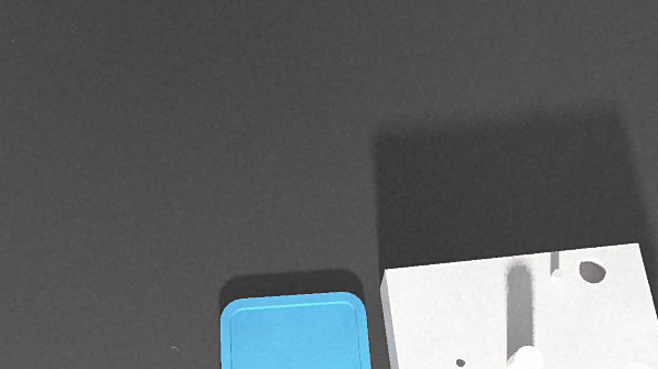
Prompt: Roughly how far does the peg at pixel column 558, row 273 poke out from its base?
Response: 0.4 in

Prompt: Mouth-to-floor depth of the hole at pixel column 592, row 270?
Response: 0.6 in

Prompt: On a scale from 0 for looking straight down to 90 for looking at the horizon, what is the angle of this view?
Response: 21 degrees

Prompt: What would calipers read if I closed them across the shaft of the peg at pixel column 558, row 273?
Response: 0.3 in

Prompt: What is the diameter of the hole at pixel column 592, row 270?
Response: 0.8 in

